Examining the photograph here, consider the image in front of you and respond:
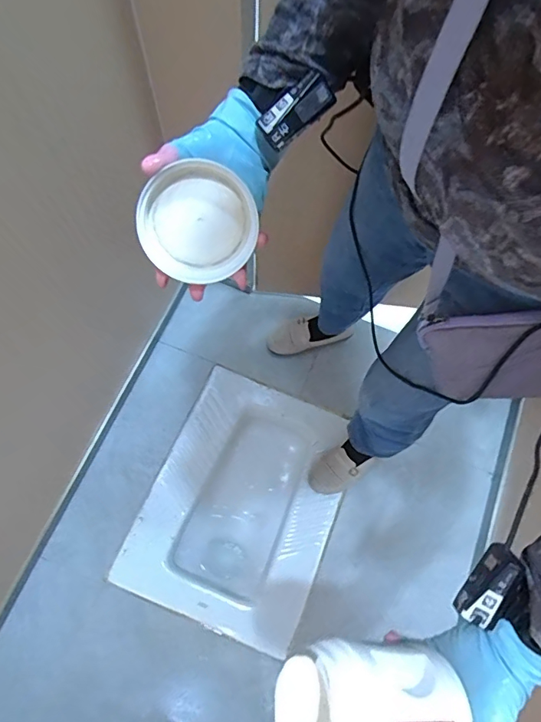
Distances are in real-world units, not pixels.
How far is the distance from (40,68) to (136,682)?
1181mm

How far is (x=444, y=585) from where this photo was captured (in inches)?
43.18

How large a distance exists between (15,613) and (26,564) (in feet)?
0.336

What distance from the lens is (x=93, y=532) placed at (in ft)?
3.683

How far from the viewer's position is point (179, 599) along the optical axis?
1085 millimetres

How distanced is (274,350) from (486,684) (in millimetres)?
932

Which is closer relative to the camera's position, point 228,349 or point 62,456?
point 62,456

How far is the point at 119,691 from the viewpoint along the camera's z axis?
1.026 meters

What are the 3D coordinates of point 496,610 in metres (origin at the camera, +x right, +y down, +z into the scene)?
(0.195, 0.215, 0.397)

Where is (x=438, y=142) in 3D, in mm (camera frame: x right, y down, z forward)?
(100, -130, 275)

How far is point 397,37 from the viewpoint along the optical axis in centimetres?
26.5

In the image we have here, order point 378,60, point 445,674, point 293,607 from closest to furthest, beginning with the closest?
point 378,60 → point 445,674 → point 293,607

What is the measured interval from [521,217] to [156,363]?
43.22 inches

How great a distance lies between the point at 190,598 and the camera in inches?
42.73

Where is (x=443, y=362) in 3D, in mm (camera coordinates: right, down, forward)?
(199, 1, 531)

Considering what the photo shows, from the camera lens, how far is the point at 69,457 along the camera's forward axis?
1157 mm

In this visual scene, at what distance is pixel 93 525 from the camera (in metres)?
1.128

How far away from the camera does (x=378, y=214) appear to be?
0.661 metres

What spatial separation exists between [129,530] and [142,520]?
3.8 centimetres

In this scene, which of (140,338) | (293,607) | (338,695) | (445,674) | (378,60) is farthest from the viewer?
(140,338)

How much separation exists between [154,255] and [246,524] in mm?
934

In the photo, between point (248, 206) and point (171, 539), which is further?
point (171, 539)

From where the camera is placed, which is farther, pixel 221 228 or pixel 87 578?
pixel 87 578
